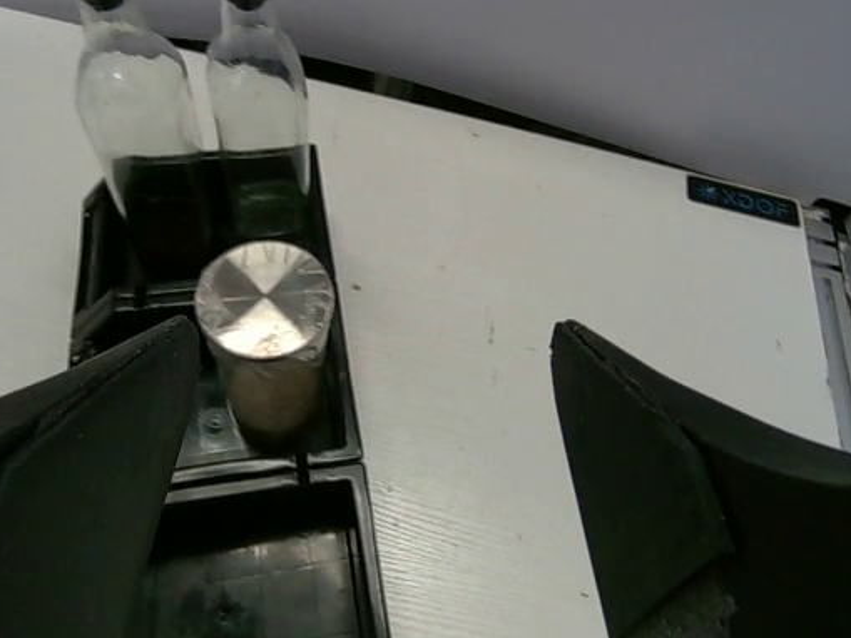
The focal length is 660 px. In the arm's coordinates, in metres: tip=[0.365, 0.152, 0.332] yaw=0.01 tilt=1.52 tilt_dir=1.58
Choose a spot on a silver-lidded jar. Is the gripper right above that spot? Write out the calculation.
Silver-lidded jar: at (264, 294)
Spot straight below the gripper: (344, 583)
Gap right in the image ~ -0.050 m
Gap up in the image ~ 0.107 m
Image right, in the arm's axes = (cos(yaw), sin(yaw)) = (cos(0.01), sin(0.01)) = (1.000, 0.010)
Image up, in the arm's axes = (-sin(yaw), cos(yaw)) = (-0.010, 1.000)
Move = gap right * image right + gap up * image up = -0.050 * (1.000, 0.010) + 0.107 * (-0.010, 1.000) = (-0.051, 0.106) m
Target = tip + move = (0.365, 0.152) + (-0.051, 0.106) = (0.314, 0.258) m
Length of the move = sqrt((-0.051)**2 + 0.106**2) = 0.118 m
Lined up (within 0.02 m)? 0.118 >= 0.02, so no
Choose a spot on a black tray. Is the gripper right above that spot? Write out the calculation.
Black tray: at (261, 565)
Spot straight below the gripper: (344, 583)
Gap right in the image ~ -0.052 m
Gap up in the image ~ 0.010 m
Image right, in the arm's axes = (cos(yaw), sin(yaw)) = (cos(0.01), sin(0.01)) = (1.000, 0.010)
Image up, in the arm's axes = (-sin(yaw), cos(yaw)) = (-0.010, 1.000)
Move = gap right * image right + gap up * image up = -0.052 * (1.000, 0.010) + 0.010 * (-0.010, 1.000) = (-0.052, 0.009) m
Target = tip + move = (0.365, 0.152) + (-0.052, 0.009) = (0.313, 0.161) m
Length of the move = sqrt((-0.052)**2 + 0.009**2) = 0.053 m
Lined up (within 0.02 m)? 0.053 >= 0.02, so no
